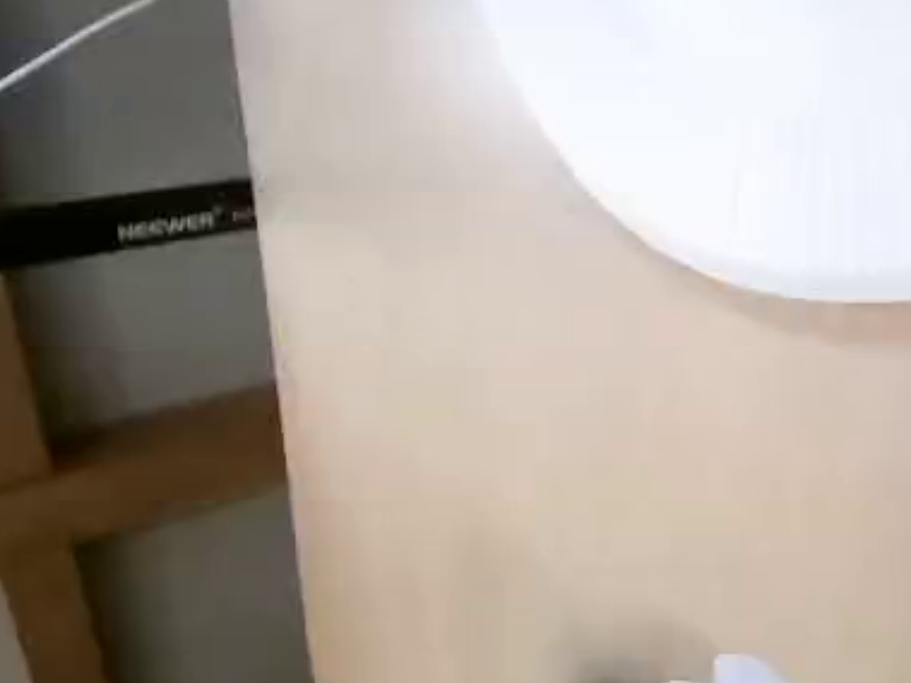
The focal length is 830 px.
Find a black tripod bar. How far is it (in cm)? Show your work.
Position in the image: (25, 244)
Endpoints: (22, 208), (32, 265)
Size in pixels = sqrt((32 - 22)^2 + (265 - 208)^2) = 58 px
Real size ≈ 2.6 cm
Depth = focal length * real size / size in pixels = 830 * 2.6 / 58 = 37.2 cm
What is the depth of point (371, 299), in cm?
27.5
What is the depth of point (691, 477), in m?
0.170
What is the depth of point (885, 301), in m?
0.119
